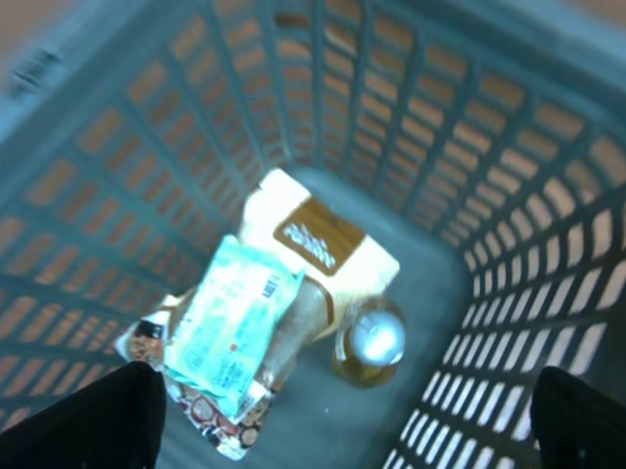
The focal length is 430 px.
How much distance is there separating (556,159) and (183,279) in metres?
0.312

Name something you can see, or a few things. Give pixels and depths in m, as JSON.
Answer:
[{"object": "basket", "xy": [604, 196], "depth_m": 0.218}, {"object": "wrappers", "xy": [234, 331], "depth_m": 0.346}]

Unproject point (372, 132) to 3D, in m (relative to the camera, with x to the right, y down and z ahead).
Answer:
(0.047, -0.080, 0.330)

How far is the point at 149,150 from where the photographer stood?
270mm

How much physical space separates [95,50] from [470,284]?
334 millimetres

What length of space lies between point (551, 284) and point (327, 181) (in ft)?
0.781

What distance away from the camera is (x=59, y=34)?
0.198 metres

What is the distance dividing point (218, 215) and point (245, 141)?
7.2 cm

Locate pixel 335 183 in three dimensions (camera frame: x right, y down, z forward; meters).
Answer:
(0.024, -0.052, 0.429)

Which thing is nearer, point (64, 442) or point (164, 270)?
point (64, 442)

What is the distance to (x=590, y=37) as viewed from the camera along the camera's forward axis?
7.05 inches

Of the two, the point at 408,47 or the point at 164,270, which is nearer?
the point at 408,47

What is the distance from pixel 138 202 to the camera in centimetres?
28.9

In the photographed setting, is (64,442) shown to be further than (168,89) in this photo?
No

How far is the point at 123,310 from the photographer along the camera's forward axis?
0.339 meters

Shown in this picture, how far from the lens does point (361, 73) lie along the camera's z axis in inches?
11.12

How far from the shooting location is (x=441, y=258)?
0.404 metres

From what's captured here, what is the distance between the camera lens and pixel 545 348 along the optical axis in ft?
0.716
